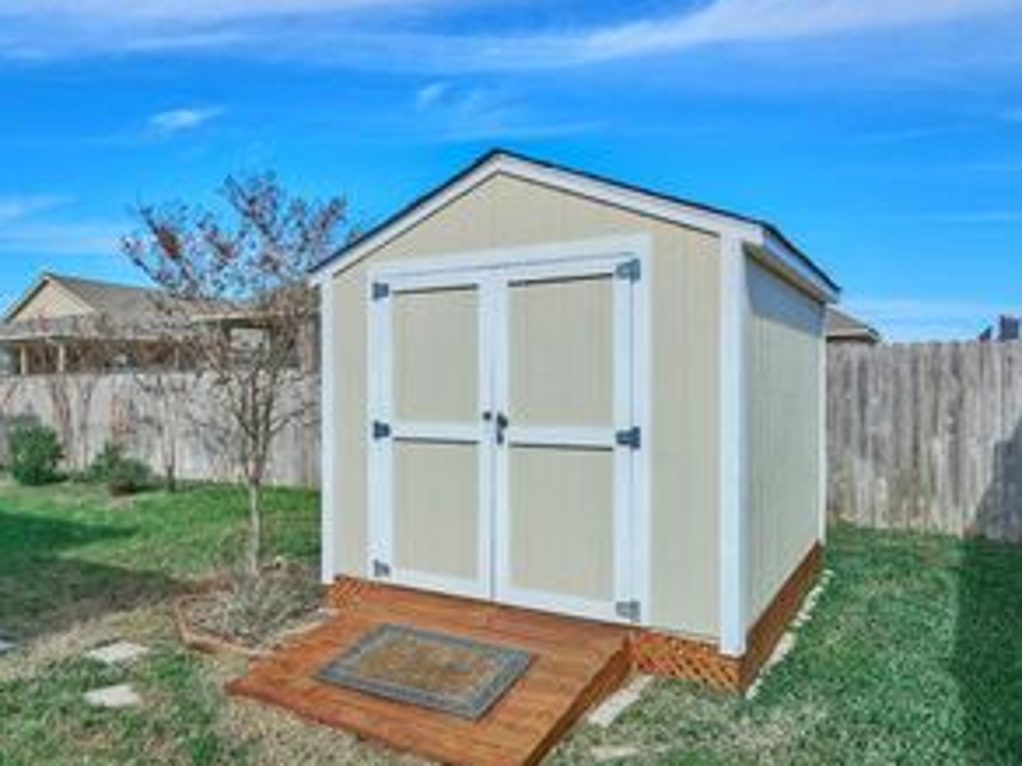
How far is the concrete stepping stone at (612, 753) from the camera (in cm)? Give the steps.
Opposite edges: (591, 754), (641, 750)
True span: about 20.9 cm
Span in pixels = sqrt((641 - 591)^2 + (754 - 750)^2) = 50 px
Focal length: about 790 px
Distance = focal length * true span / span in pixels = 790 * 20.9 / 50 = 330.2 cm
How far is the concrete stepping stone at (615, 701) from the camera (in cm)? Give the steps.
Opposite edges: (591, 726), (653, 676)
True span: about 37.6 cm
Span in pixels = sqrt((653 - 591)^2 + (726 - 676)^2) = 80 px
Distance = focal length * true span / span in pixels = 790 * 37.6 / 80 = 371.3 cm
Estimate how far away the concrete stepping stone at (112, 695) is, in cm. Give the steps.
Opposite edges: (84, 700), (140, 694)
True span: about 27.5 cm
Span in pixels = sqrt((140 - 84)^2 + (700 - 694)^2) = 56 px
Distance = focal length * true span / span in pixels = 790 * 27.5 / 56 = 387.9 cm
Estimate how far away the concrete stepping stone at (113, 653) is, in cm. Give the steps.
Opposite edges: (85, 655), (149, 649)
True span: about 37.4 cm
Span in pixels = sqrt((149 - 85)^2 + (655 - 649)^2) = 64 px
Distance = focal length * true span / span in pixels = 790 * 37.4 / 64 = 461.7 cm
